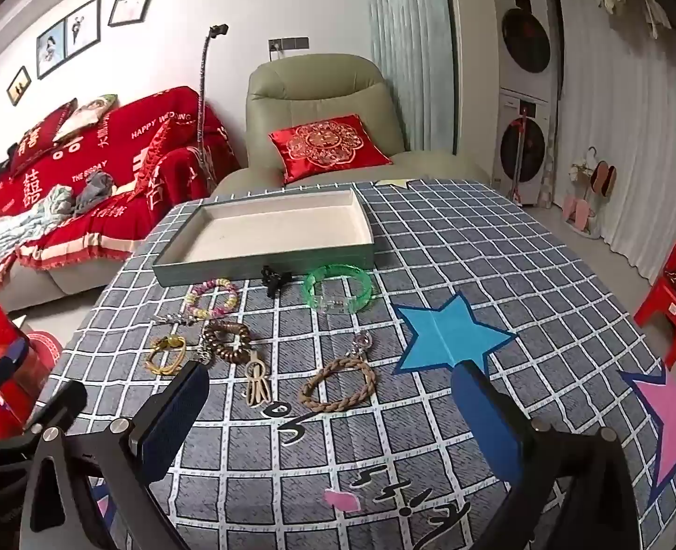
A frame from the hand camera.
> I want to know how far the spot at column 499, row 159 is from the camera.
1.58 meters
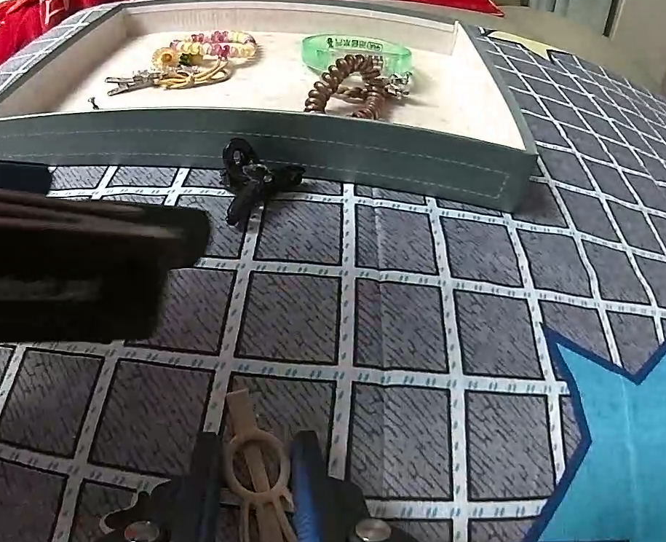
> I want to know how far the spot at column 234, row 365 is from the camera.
0.14 meters
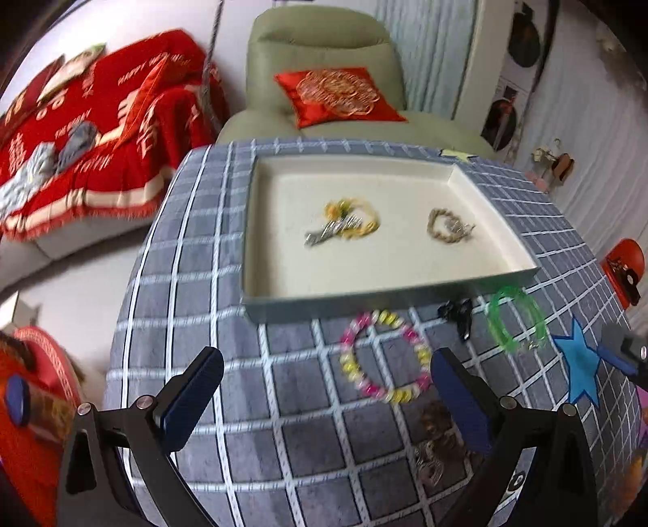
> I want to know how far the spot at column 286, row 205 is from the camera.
0.26 meters
